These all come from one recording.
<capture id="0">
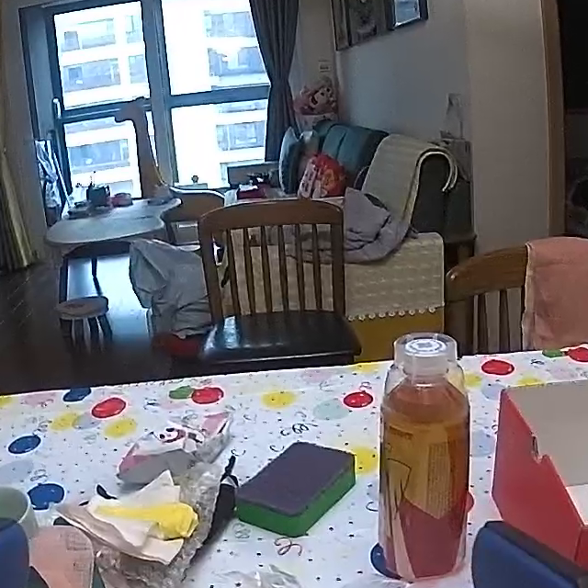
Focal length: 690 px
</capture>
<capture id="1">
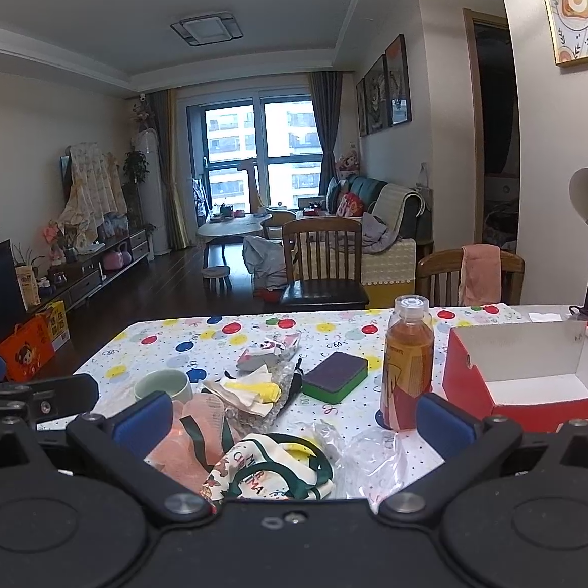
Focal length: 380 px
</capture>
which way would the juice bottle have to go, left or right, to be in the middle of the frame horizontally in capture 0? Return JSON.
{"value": "left"}
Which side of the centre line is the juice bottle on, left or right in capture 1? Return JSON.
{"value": "right"}
